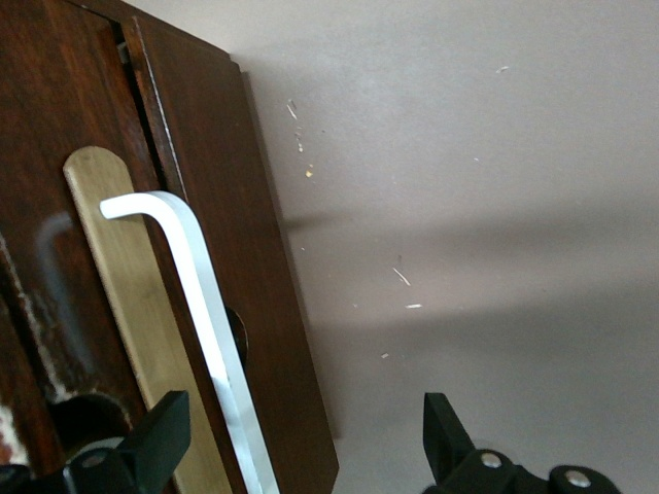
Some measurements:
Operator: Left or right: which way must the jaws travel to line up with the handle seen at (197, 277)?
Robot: left
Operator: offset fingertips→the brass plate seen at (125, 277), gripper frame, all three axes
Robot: 6.9 cm to the left, 5.3 cm up, 0.8 cm back
